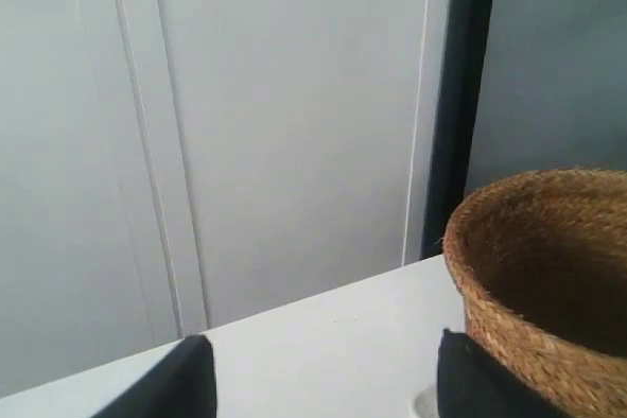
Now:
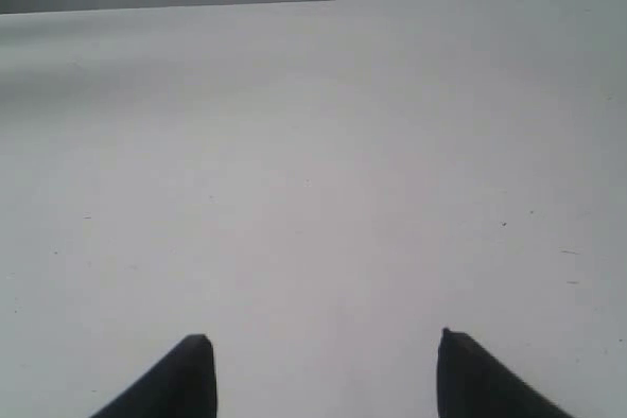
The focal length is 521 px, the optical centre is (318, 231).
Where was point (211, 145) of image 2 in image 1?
out of view
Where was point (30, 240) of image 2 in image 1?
out of view
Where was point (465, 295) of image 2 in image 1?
out of view
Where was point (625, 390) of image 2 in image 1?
out of view
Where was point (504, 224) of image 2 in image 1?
out of view
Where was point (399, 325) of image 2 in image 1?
out of view
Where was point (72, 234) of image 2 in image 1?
out of view
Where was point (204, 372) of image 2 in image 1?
on the gripper
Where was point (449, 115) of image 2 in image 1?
out of view
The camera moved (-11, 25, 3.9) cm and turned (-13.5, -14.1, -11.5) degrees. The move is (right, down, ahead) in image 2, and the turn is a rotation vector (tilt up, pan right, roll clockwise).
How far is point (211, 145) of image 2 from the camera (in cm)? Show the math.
In image 1: out of view, so can't triangulate
Depth: about 42.8 cm
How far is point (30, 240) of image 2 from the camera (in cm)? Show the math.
In image 1: out of view, so can't triangulate
Depth: about 33.7 cm
